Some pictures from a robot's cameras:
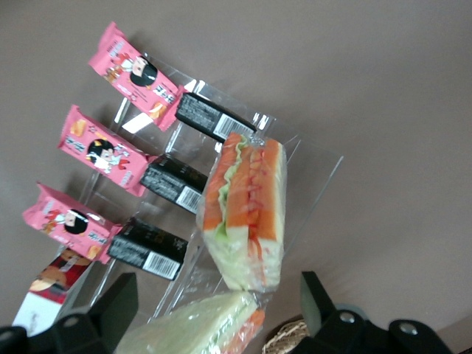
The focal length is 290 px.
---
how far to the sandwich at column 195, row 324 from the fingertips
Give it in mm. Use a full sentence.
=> Right now, the sandwich at column 195, row 324 is 132 mm from the gripper tips.
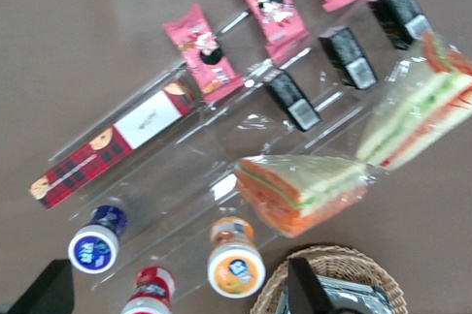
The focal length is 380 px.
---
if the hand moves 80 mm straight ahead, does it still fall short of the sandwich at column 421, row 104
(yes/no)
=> yes
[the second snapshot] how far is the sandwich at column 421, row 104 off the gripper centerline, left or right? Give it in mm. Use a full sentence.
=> Seen from the wrist camera, the sandwich at column 421, row 104 is offset from the fingertips by 202 mm right.
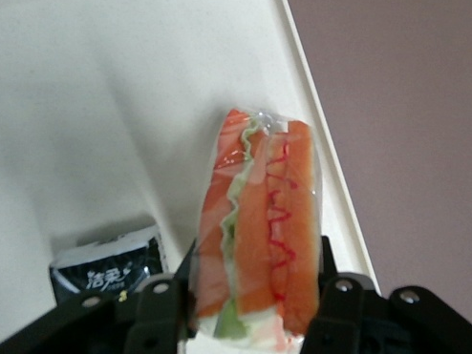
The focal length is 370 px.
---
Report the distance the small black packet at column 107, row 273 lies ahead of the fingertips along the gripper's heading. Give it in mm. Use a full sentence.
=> Measured along the approach axis, the fingertips are short of the small black packet at column 107, row 273 by 29 mm.
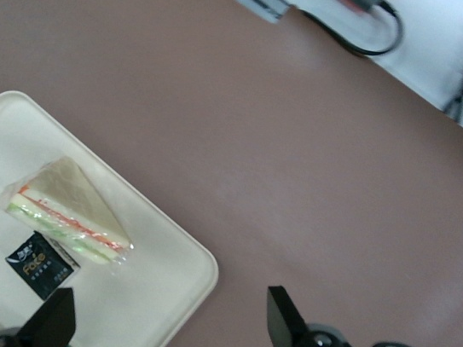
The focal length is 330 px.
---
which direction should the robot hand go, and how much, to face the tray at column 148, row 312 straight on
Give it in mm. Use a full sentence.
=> To point right at the tray at column 148, row 312, I need to shift 50 mm left and 152 mm down.
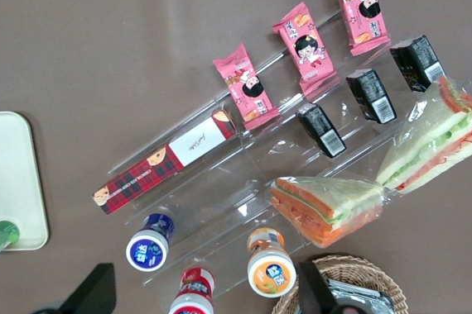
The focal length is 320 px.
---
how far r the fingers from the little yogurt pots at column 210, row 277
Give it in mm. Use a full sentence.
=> The distance separating the little yogurt pots at column 210, row 277 from the fingertips is 322 mm.
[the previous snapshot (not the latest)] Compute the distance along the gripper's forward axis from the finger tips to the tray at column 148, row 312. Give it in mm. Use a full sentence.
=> Projected onto the approach axis, the distance from the fingertips to the tray at column 148, row 312 comes to 245 mm.
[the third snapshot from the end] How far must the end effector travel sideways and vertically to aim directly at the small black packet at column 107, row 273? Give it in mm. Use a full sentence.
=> In the wrist camera view, aligning the jaws with the small black packet at column 107, row 273 takes a move of 83 mm left and 27 mm down.
